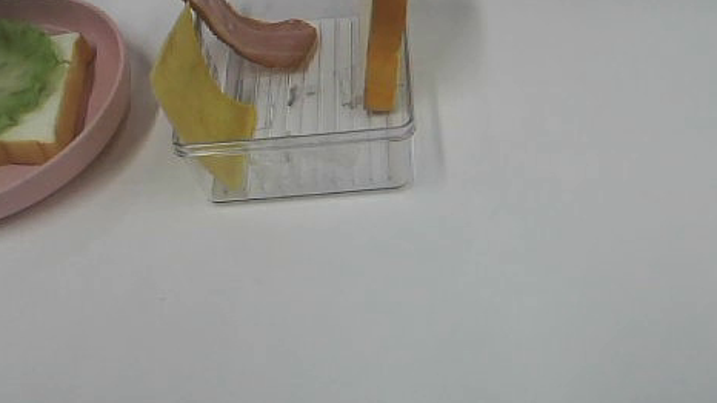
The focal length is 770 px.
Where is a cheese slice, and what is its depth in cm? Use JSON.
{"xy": [380, 46], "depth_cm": 44.7}
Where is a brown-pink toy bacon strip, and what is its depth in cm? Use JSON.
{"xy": [282, 45], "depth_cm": 51.8}
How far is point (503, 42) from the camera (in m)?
0.513
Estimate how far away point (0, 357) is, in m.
0.397
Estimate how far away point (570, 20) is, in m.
0.520
